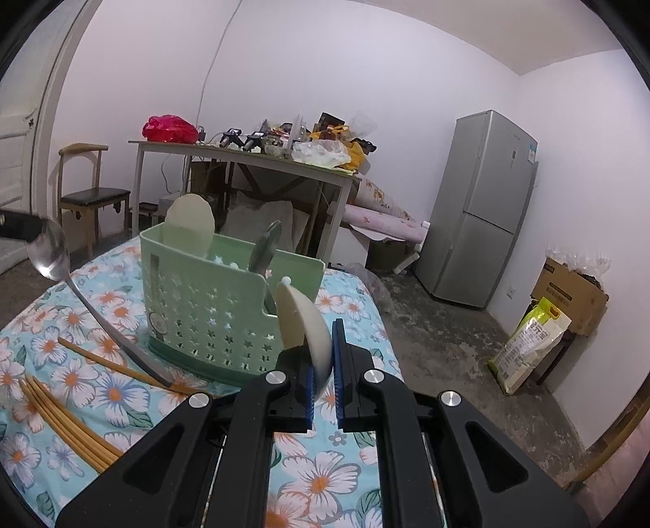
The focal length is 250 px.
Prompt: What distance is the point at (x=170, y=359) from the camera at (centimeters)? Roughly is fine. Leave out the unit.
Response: 23

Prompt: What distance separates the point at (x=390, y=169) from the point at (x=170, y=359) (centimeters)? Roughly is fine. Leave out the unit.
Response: 226

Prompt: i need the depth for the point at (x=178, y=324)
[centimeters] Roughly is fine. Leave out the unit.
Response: 21

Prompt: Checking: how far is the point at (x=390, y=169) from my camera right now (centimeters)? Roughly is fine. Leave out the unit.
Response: 209

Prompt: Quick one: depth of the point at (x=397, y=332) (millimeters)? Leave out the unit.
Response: 1349

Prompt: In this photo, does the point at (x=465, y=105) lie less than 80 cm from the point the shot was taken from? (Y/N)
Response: N.

